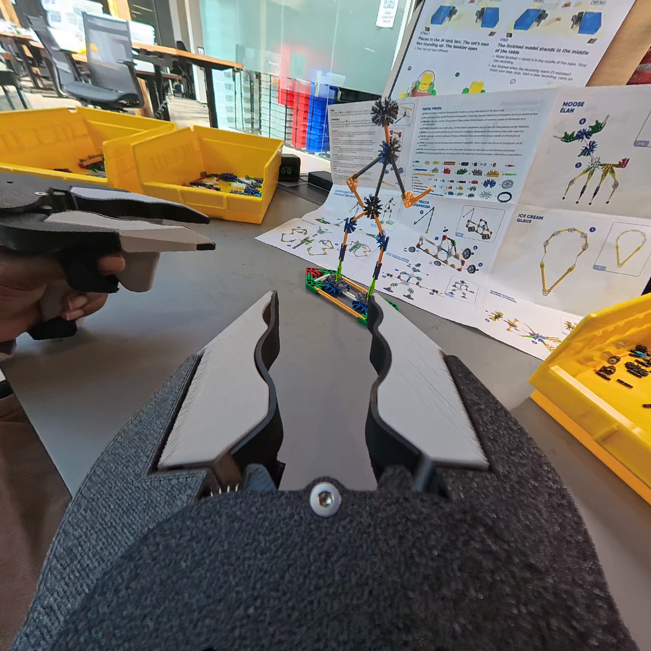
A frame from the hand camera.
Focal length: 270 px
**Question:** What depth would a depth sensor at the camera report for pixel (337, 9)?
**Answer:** 337.8 cm

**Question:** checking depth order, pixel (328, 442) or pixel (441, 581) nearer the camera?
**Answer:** Pixel (441, 581)

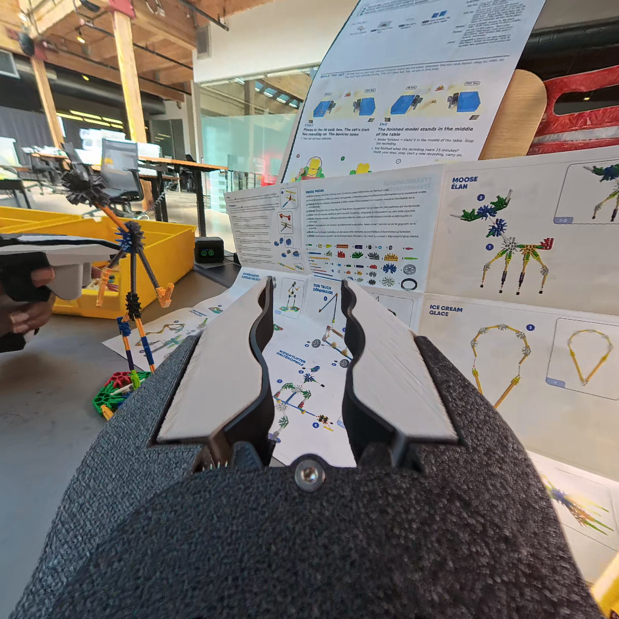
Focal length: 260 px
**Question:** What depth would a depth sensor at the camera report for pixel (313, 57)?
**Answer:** 367.5 cm

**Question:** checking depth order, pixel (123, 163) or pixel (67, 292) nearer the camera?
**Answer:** Pixel (67, 292)

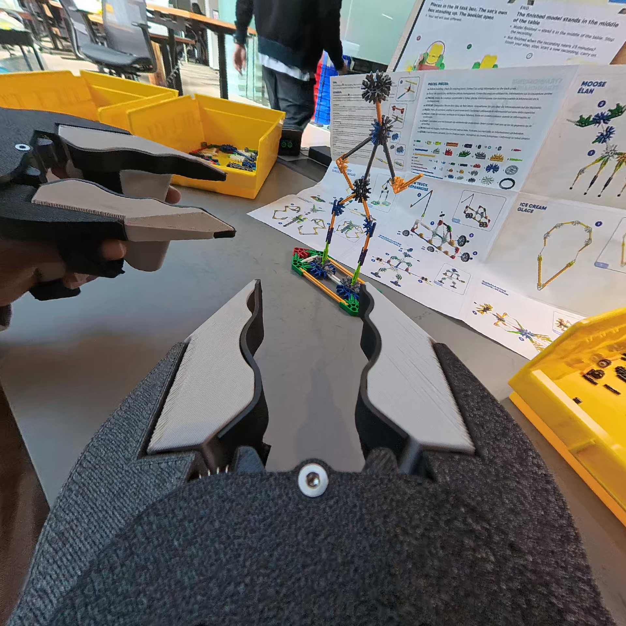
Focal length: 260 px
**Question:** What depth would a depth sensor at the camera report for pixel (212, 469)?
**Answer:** 6.5 cm

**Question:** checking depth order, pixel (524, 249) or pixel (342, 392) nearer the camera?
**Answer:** Pixel (342, 392)

